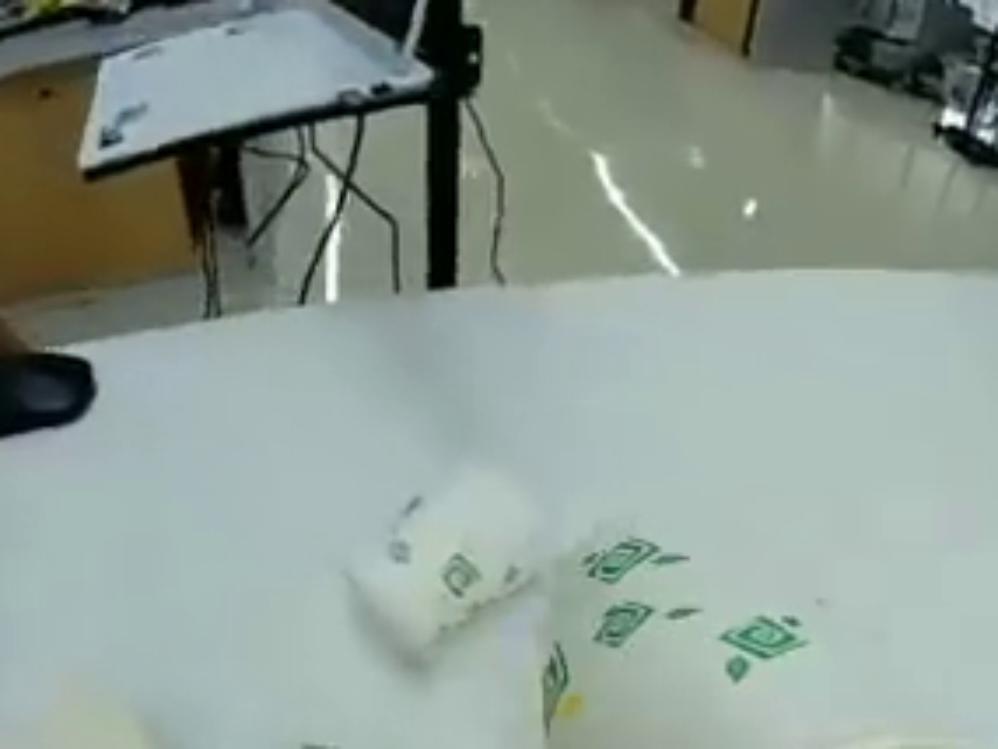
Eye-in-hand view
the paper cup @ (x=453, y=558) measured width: 0.057 metres
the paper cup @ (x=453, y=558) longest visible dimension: 0.086 metres
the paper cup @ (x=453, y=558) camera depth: 0.320 metres
